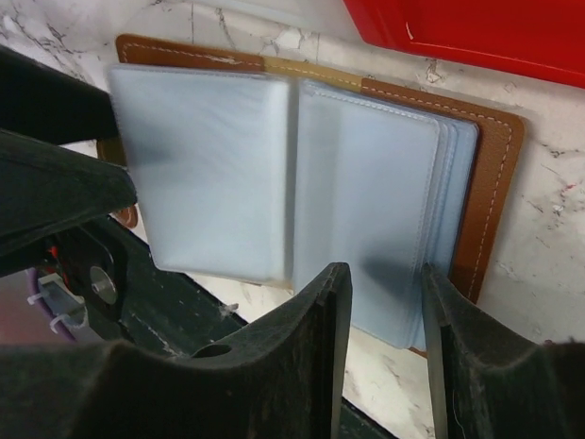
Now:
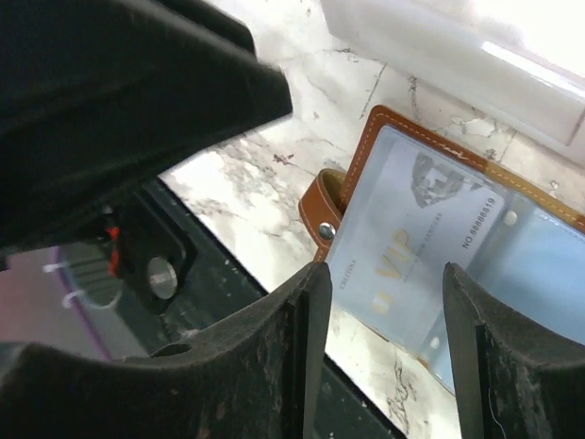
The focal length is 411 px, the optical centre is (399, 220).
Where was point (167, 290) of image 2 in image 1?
[111, 295]
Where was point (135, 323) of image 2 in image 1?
[107, 334]
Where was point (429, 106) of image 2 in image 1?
[241, 33]
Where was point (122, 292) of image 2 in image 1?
[86, 308]
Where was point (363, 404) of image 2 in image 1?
hidden
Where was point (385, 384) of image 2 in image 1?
hidden
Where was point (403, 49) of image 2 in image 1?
out of view
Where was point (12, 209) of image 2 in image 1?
moved
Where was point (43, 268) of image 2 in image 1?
[28, 301]
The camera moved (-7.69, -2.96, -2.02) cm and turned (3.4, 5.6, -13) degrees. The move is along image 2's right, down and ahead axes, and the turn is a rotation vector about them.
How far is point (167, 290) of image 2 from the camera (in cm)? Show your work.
Match in image 1: (111, 295)
Lens distortion: small
Corrected for the turn = (111, 295) rotated by (-3.4, -5.6, 13) degrees = (30, 249)
Parallax in x = 30 - 167 = -137 px
Pixels from centre = 30 - 399 = -369 px
Depth = (focal length × move right - pixels from centre × move ahead) / parallax = (411 × (-7.69) - (-369) × (-2.02)) / (-137) = (-3160.59 - 745.38) / (-137) = -3905.97 / (-137) = 28.5 cm
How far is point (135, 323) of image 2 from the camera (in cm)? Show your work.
Match in image 1: (107, 334)
Lens distortion: small
Corrected for the turn = (107, 334) rotated by (-3.4, -5.6, 13) degrees = (14, 290)
Parallax in x = 14 - 135 = -121 px
Pixels from centre = 14 - 399 = -385 px
Depth = (focal length × move right - pixels from centre × move ahead) / parallax = (411 × (-7.69) - (-385) × (-2.02)) / (-121) = (-3160.59 - 777.7) / (-121) = -3938.29 / (-121) = 32.5 cm
